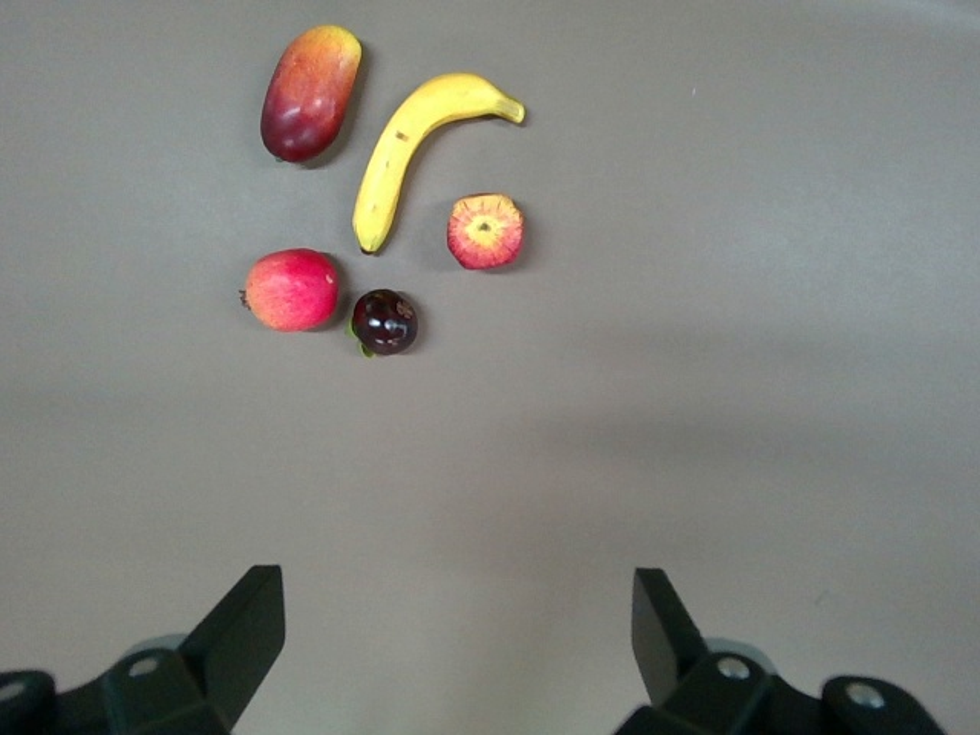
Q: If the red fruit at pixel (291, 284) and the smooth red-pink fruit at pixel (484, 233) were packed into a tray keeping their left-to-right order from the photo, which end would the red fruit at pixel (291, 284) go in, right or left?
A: left
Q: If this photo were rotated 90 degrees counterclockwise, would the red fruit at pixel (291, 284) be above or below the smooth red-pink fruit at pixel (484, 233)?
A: below
